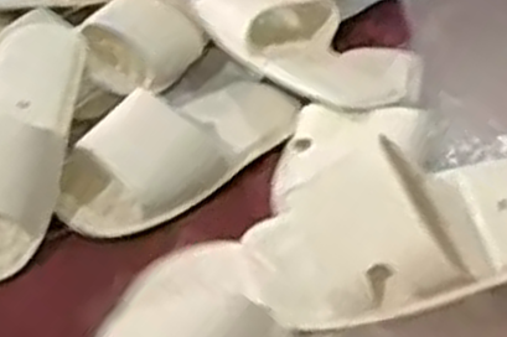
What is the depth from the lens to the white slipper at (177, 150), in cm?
84.5
